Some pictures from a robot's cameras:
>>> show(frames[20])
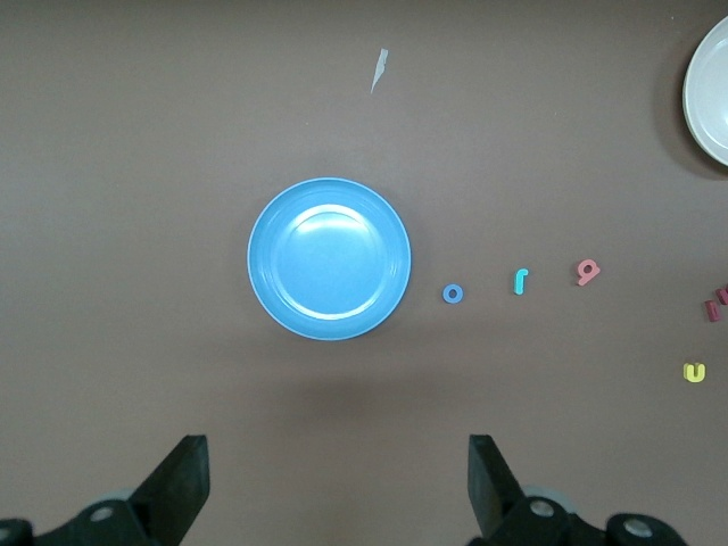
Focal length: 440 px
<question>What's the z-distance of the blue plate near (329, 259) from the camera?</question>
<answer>55.3 cm</answer>
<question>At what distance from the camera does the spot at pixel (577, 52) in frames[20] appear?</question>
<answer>53.6 cm</answer>
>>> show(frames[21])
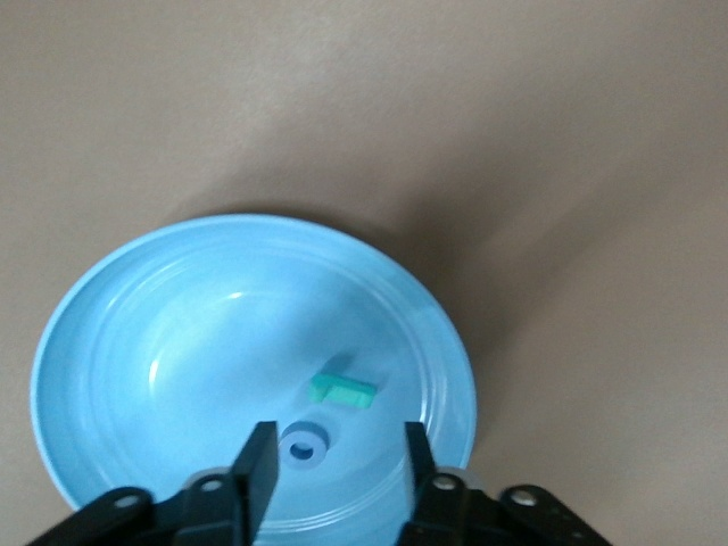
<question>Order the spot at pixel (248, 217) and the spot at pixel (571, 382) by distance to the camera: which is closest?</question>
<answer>the spot at pixel (248, 217)</answer>
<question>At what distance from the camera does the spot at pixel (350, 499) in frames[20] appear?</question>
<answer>58.5 cm</answer>
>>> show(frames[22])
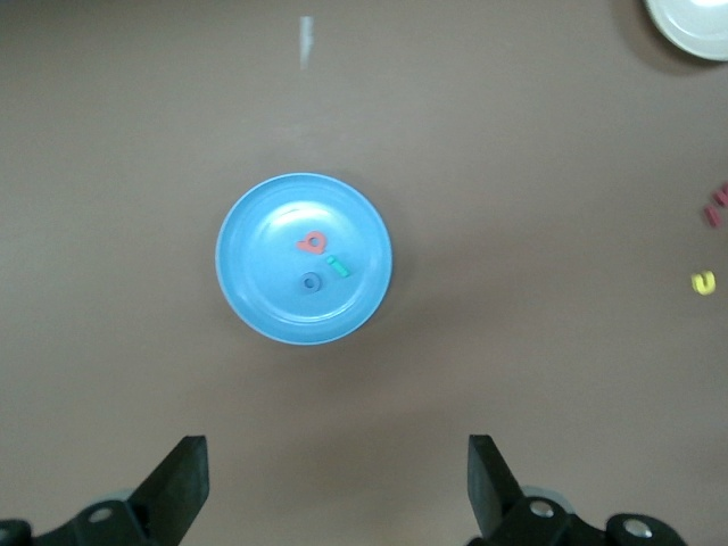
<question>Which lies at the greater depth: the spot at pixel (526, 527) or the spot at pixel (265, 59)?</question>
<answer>the spot at pixel (265, 59)</answer>
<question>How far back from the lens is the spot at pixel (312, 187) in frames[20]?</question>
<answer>53.2 cm</answer>
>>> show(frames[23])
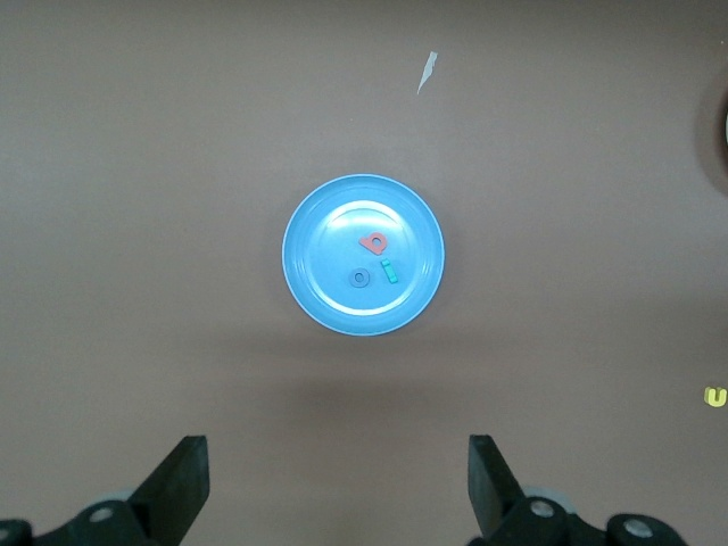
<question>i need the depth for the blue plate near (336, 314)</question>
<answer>55.6 cm</answer>
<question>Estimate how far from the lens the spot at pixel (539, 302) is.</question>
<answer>56.6 cm</answer>
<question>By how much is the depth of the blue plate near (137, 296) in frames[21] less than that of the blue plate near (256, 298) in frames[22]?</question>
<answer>32.8 cm</answer>
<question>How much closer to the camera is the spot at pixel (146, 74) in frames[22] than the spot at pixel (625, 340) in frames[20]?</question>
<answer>9.3 cm</answer>
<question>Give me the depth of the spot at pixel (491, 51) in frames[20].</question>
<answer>53.5 cm</answer>
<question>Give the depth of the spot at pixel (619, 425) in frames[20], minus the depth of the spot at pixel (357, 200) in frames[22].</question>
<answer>8.6 cm</answer>
